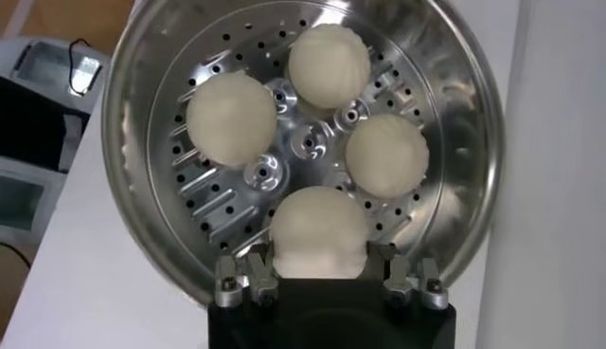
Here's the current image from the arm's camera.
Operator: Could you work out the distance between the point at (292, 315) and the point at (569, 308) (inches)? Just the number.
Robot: 15.7
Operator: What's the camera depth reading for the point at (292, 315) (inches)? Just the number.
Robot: 5.4
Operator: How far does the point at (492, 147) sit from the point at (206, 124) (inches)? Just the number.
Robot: 9.0
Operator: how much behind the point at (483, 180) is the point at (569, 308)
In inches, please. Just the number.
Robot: 4.3
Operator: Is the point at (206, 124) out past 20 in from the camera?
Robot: No.
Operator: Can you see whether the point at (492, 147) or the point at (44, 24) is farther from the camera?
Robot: point at (44, 24)
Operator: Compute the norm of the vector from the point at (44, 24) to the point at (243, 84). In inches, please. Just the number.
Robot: 50.1
